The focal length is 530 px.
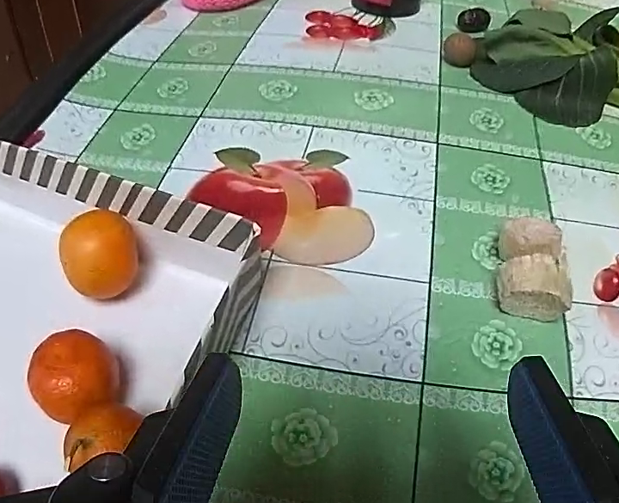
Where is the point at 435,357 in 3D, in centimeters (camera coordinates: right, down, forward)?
(4.7, 4.0, 19.4)

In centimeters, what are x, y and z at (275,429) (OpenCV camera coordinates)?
(-1.3, 6.2, 17.7)

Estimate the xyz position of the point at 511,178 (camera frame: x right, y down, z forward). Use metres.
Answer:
(0.104, -0.038, 0.259)

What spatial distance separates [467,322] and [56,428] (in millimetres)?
163

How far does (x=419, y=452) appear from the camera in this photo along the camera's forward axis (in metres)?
0.170

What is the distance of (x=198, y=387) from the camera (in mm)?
105

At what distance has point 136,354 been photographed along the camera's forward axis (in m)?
0.192

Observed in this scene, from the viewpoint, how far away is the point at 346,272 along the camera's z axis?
222mm

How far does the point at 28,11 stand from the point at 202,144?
1.250 meters

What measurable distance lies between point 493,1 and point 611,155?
0.224m

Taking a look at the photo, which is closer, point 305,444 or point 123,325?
point 305,444

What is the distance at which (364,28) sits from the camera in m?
0.372

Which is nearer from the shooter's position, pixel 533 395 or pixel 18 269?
pixel 533 395

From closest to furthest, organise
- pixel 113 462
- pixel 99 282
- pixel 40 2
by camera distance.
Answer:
pixel 113 462 → pixel 99 282 → pixel 40 2

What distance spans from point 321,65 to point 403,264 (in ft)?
0.564

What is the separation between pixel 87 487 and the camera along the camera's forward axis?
0.074 meters

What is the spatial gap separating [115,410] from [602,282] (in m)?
0.204

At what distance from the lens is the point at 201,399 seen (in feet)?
0.334

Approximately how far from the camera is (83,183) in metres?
0.209

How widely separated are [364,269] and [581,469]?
15.4cm

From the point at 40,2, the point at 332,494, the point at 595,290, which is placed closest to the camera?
the point at 332,494

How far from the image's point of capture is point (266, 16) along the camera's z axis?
0.389 m

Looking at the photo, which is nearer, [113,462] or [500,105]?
[113,462]
